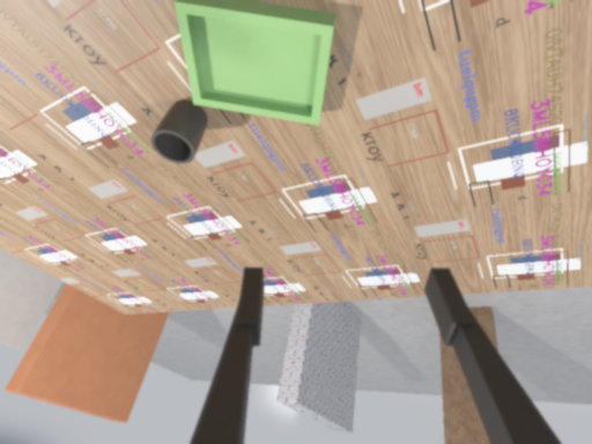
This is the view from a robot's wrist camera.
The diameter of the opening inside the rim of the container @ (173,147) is 3.0 cm.
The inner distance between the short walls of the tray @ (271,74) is 8.4 cm.
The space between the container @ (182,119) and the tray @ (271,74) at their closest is 1.1 cm.
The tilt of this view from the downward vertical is 55 degrees.
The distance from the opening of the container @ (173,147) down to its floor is 3.1 cm.
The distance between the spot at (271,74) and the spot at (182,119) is 7.8 cm.
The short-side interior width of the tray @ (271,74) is 6.2 cm.
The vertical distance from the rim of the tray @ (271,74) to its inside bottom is 0.9 cm.
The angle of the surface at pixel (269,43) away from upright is 90 degrees.
